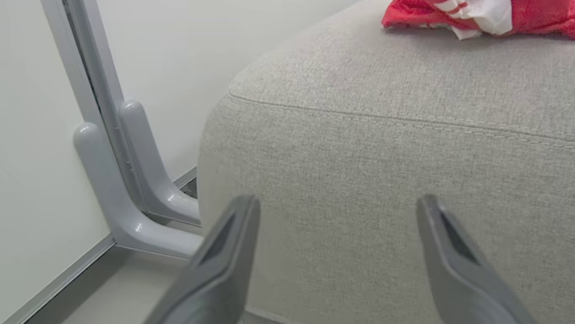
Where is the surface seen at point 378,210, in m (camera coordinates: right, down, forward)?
(0.066, 0.035, 0.291)

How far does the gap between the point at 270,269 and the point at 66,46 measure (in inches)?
14.82

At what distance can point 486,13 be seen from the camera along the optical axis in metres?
0.292

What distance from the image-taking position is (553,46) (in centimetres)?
29.6

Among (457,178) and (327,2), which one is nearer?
(457,178)

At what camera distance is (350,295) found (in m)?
0.340

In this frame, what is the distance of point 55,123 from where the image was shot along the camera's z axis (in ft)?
1.761

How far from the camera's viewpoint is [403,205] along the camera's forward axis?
280mm

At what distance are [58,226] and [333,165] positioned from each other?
1.368ft

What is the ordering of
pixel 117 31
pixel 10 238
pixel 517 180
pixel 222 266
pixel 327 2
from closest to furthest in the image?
1. pixel 222 266
2. pixel 517 180
3. pixel 10 238
4. pixel 117 31
5. pixel 327 2

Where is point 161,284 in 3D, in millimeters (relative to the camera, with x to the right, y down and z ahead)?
(-185, 184, 643)

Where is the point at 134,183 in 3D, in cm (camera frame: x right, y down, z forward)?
(-22.8, 3.4, 66.4)

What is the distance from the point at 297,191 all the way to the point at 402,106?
0.104 meters

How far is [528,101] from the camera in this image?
25.5cm

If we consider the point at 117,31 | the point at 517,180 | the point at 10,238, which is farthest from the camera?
the point at 117,31

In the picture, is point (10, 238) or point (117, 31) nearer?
point (10, 238)

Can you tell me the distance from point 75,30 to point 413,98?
449 mm

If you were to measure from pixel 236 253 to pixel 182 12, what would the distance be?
0.673 metres

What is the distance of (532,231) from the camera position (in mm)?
240

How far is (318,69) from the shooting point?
0.347 metres

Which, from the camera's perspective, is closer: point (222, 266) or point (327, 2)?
point (222, 266)

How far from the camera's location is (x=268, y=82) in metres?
0.361

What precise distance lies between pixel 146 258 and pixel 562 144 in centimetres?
63.2
